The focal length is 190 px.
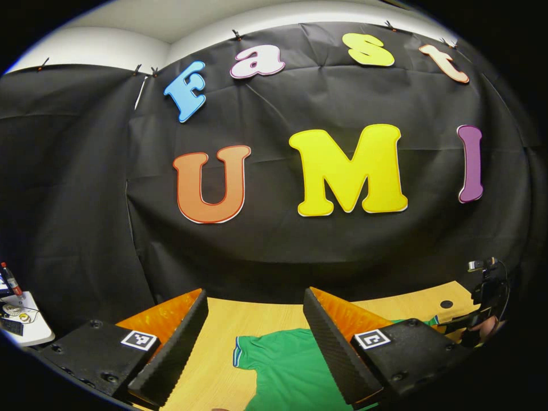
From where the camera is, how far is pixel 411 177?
489mm

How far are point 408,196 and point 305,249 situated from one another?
1.359 ft

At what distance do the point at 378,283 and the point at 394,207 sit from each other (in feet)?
1.089

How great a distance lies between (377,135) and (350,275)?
21.79 inches

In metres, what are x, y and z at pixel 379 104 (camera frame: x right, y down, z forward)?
(0.394, -0.414, 0.487)

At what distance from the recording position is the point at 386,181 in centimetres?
51.0

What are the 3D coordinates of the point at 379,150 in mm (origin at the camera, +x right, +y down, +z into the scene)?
(344, -201, 498)

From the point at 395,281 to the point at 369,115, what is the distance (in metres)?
0.694

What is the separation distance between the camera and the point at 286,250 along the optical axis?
584 mm

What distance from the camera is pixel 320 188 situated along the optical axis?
0.547m

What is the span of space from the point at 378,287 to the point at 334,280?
0.195m

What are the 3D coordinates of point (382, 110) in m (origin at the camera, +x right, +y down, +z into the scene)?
(0.395, -0.384, 0.487)

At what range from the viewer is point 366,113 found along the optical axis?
0.491m

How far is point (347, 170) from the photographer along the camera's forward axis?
1.734 feet

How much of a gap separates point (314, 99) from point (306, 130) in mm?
136

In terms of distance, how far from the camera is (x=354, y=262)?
22.48 inches

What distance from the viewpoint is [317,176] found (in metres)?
0.542

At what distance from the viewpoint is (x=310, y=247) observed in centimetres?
57.9
